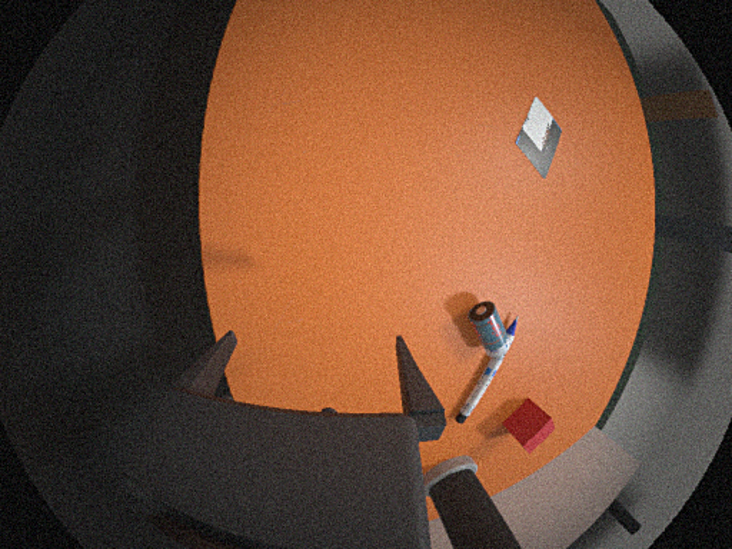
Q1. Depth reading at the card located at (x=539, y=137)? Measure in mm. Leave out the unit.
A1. 183

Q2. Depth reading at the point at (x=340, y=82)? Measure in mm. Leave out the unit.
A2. 143

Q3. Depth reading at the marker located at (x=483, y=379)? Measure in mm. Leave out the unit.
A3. 217

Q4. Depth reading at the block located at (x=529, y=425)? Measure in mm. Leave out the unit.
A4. 228

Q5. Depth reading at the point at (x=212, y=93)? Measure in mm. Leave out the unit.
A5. 124

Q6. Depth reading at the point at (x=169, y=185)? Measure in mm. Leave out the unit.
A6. 415

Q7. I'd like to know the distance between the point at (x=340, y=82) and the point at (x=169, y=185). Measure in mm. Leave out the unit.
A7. 522

